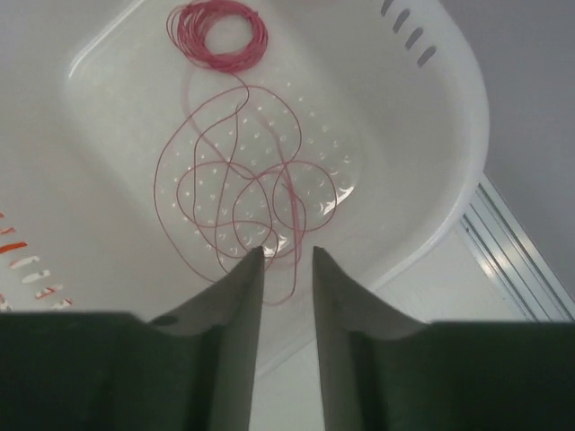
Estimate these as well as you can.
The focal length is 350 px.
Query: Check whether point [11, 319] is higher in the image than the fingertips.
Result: No.
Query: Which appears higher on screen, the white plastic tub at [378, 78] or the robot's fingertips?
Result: The white plastic tub at [378, 78].
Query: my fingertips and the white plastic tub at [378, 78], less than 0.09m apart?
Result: No.
